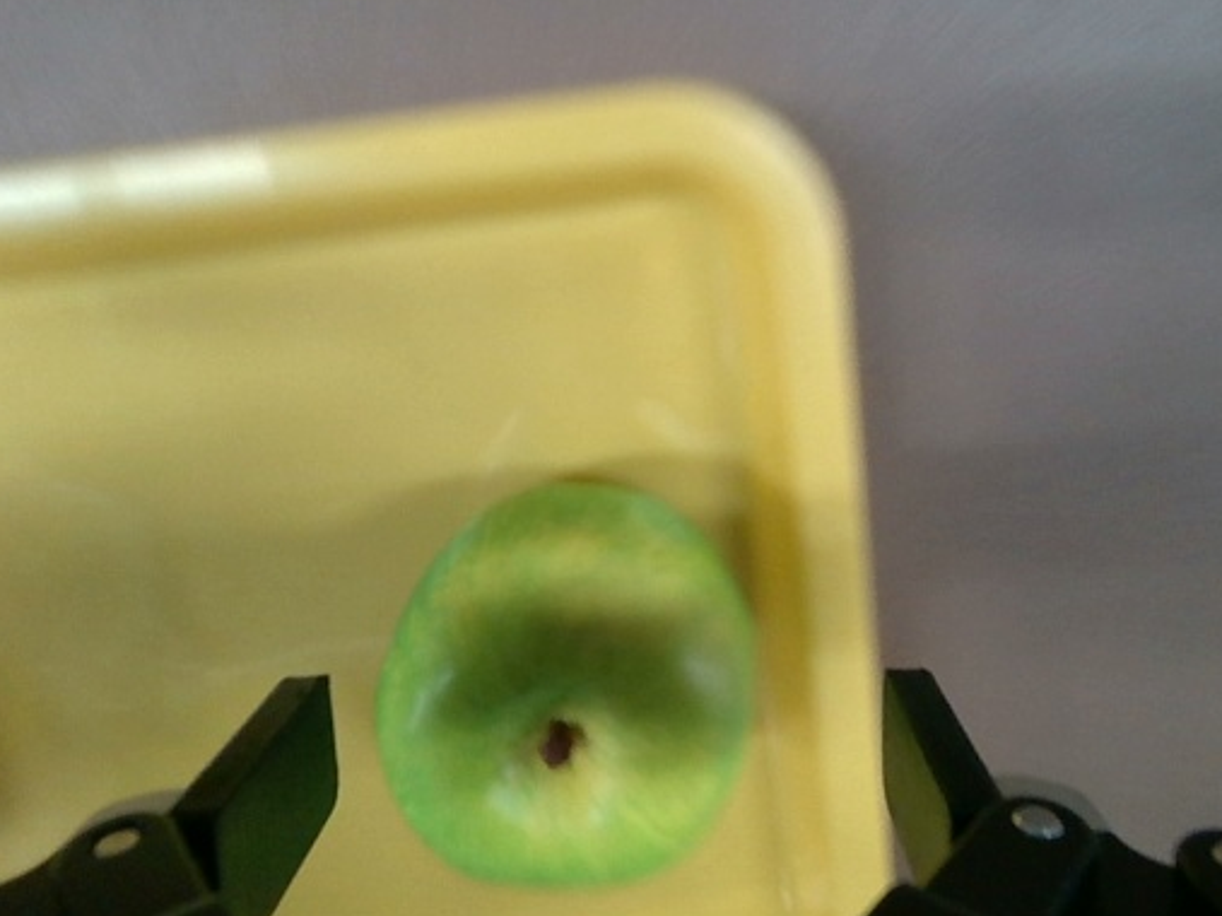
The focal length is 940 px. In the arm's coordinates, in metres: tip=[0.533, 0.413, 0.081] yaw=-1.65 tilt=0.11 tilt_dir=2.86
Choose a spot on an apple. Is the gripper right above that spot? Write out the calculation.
Apple: pixel (565, 697)
Where the gripper would land: (618, 628)
Error right in the picture ≈ -0.010 m
Error up in the picture ≈ -0.012 m
Picture right, in the arm's axes = (cos(yaw), sin(yaw)) = (cos(-1.65), sin(-1.65)) = (-0.079, -0.997)
Picture up, in the arm's axes = (-sin(yaw), cos(yaw)) = (0.997, -0.079)
Move = error right × picture right + error up × picture up = -0.010 × (-0.079, -0.997) + (-0.012) × (0.997, -0.079) = (-0.011, 0.011) m
Target = tip + move = (0.533, 0.413) + (-0.011, 0.011) = (0.522, 0.424) m
Length of the move = √((-0.011)² + 0.011²) = 0.016 m
Lined up (within 0.02 m)? 0.016 < 0.02, so yes
